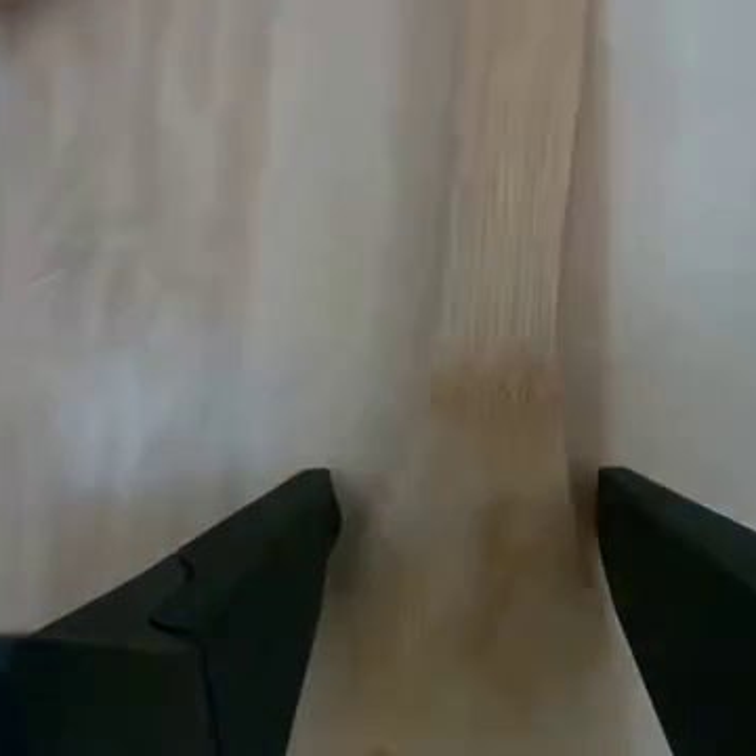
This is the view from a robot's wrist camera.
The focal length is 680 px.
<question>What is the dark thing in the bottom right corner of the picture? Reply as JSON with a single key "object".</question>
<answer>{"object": "gripper finger"}</answer>
<question>Which way and how far, horizontally and vertically, to line the fingers up with the point at 463,496? Answer in a sentence.</question>
<answer>Adjust 0.1cm to the left and 0.5cm up.</answer>
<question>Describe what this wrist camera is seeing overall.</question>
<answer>Two dark gripper fingers reach in from the lower left and lower right over a pale, blurry surface. Between them is a light brown, wood-coloured object that runs up to the top of the picture, with fine lengthwise lines on its upper part. The view is close up and out of focus, so it's hard to say exactly what the object is.</answer>
